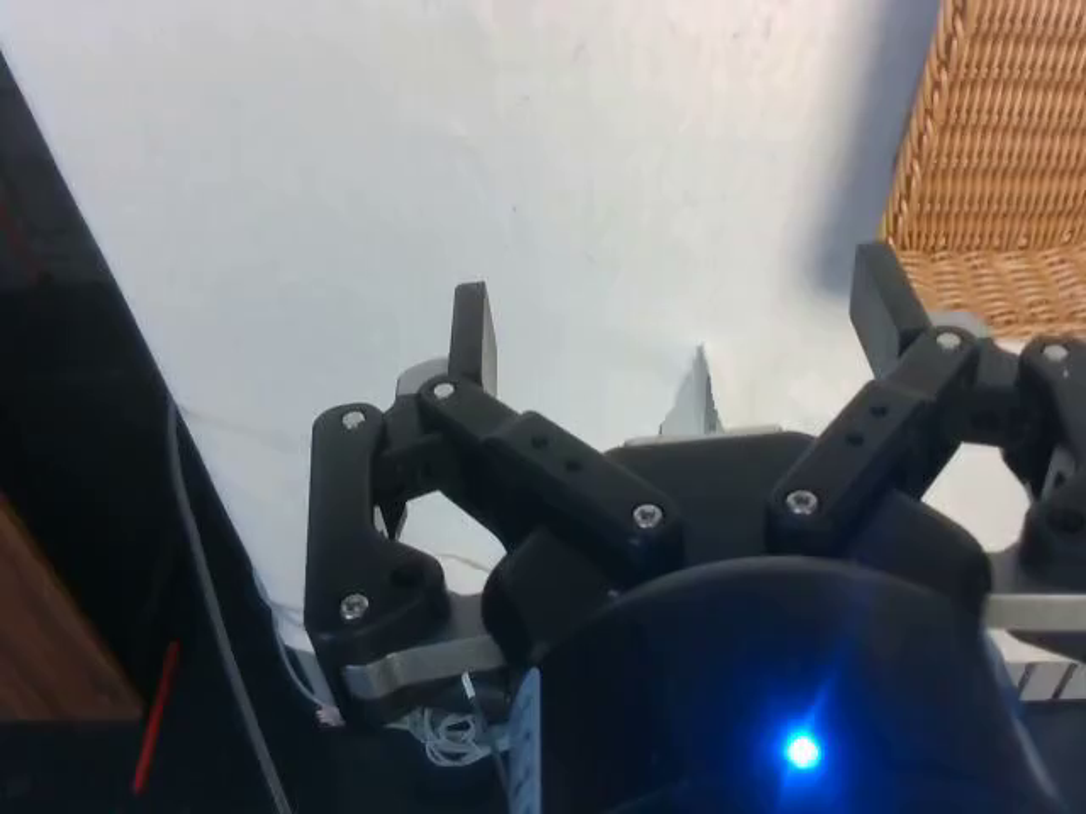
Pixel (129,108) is 0 mm above the tabletop.
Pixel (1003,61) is 16 mm above the tabletop.
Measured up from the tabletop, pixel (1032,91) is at 15 mm.
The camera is 518 mm above the tabletop.
